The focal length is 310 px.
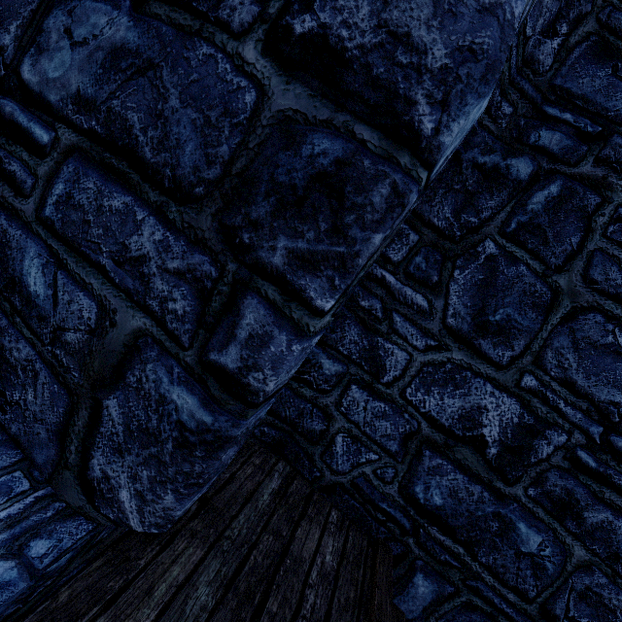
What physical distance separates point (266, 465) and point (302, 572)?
2.53ft

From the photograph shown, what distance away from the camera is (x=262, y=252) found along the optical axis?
1192mm

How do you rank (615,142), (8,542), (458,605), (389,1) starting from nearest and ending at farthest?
(389,1) → (8,542) → (615,142) → (458,605)

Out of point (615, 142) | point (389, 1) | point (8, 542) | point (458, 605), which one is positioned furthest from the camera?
point (458, 605)

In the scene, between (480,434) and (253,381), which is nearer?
(253,381)

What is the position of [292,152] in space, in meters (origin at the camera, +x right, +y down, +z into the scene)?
(-0.07, -0.59, 1.16)

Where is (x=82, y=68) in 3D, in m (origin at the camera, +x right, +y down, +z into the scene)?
(-1.04, -1.10, 1.42)

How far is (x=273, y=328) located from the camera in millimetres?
1203

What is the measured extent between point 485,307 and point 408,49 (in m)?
1.95

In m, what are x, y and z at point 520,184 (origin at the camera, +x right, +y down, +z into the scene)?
(1.60, -0.97, 2.38)

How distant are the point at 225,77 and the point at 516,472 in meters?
3.13

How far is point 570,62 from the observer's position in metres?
2.28

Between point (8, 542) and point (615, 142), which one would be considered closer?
point (8, 542)

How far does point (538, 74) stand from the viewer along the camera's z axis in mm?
2281

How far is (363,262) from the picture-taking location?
123 cm

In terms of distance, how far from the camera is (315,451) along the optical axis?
111 inches

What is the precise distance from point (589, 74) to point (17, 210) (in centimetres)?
374

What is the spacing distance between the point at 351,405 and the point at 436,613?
1.81m

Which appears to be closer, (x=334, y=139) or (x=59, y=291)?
(x=334, y=139)

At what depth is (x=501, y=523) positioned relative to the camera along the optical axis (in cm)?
244

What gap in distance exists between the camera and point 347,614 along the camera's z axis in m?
1.85

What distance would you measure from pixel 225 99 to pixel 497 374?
2.54 meters

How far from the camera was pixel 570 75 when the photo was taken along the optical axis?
229 centimetres
